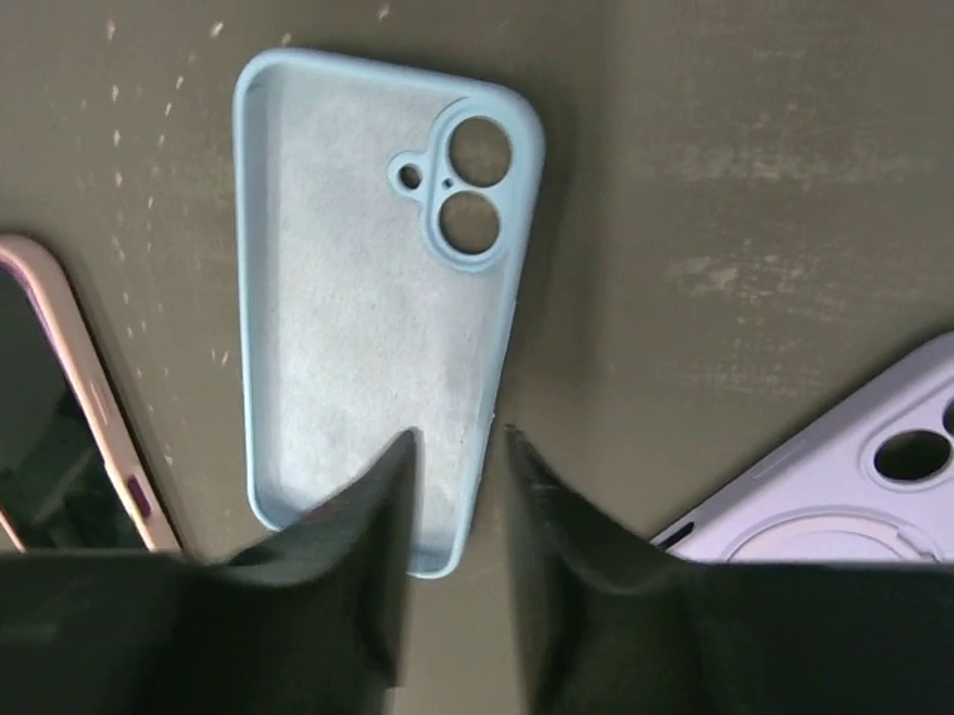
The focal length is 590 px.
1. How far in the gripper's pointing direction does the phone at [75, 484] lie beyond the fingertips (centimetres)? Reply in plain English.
2.4 centimeters or so.
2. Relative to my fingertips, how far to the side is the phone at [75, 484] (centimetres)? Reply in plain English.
Roughly 14.7 centimeters to the left for the phone at [75, 484].
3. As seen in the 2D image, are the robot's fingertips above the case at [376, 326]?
No.
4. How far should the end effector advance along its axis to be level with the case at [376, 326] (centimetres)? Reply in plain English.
3.5 centimeters forward.
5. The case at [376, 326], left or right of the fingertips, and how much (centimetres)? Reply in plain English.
From here, 2.5 centimeters to the left.
